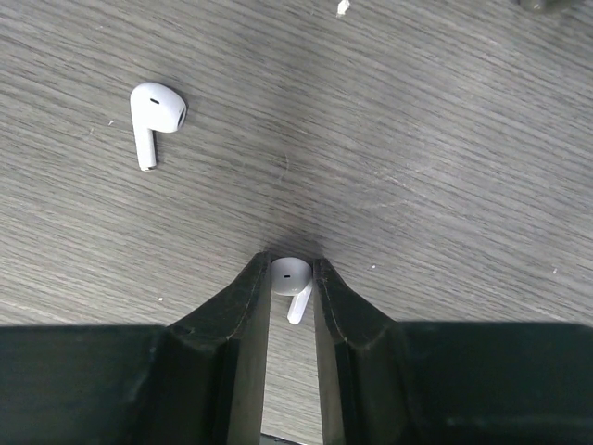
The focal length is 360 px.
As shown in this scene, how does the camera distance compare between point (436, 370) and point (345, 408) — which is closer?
point (436, 370)

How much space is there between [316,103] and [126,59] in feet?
0.223

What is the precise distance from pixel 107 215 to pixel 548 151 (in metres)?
0.171

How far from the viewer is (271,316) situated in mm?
160

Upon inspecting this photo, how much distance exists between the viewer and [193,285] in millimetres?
155

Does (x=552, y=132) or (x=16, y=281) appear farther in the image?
(x=16, y=281)

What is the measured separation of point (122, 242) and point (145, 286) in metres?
0.021

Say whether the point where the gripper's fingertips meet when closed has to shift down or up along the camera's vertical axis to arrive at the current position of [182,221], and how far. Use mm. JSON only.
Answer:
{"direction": "up", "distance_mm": 18}

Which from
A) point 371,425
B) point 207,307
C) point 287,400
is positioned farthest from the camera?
point 287,400

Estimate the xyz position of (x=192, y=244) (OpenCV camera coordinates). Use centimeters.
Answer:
(-4.3, 0.9, 14.9)

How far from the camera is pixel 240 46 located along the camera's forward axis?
123 millimetres

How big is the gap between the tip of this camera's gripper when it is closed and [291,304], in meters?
0.019

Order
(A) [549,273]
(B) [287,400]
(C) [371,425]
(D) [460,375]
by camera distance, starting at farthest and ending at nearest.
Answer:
(B) [287,400] > (A) [549,273] > (C) [371,425] > (D) [460,375]

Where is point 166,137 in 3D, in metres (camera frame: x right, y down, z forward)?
(-0.049, -0.031, 0.134)

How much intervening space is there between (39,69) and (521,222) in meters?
0.188

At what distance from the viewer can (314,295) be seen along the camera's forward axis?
13.3 centimetres

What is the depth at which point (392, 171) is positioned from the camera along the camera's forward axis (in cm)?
13.7

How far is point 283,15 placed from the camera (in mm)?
120

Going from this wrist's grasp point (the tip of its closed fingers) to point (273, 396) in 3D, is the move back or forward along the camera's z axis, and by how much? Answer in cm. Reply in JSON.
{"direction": "forward", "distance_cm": 2.6}

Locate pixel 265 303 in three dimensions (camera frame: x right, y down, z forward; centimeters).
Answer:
(-1.2, 3.0, 13.2)

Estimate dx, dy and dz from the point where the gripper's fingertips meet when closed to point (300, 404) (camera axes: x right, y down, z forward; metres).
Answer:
(0.004, 0.071, 0.027)

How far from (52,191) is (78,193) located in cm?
1.0

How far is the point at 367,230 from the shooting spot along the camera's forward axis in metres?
0.145

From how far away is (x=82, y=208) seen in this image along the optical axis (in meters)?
0.144

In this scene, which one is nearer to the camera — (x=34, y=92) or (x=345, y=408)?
(x=345, y=408)

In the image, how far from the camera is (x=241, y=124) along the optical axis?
13.2 centimetres

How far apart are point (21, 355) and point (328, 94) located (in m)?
0.117
